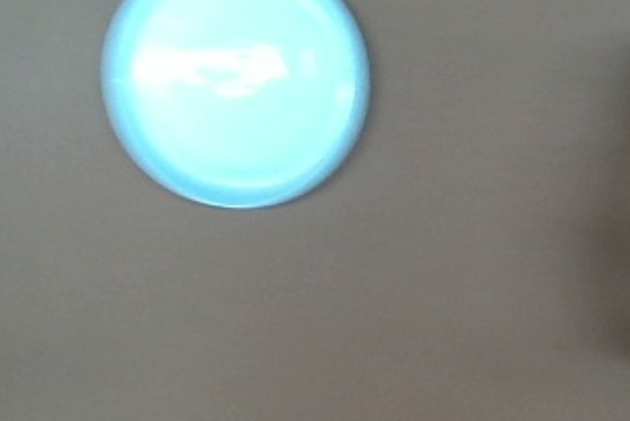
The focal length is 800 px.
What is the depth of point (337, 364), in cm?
63.0
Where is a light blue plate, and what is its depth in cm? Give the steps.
Position in the image: (234, 70)
Edges: (103, 77), (368, 77)
Size in pixels = 368 − 103 = 265 px
Physical size ≈ 19.3 cm
Depth = focal length × physical size / size in pixels = 800 × 19.3 / 265 = 58.3 cm
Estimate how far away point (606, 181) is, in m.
0.605
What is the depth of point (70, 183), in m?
0.605
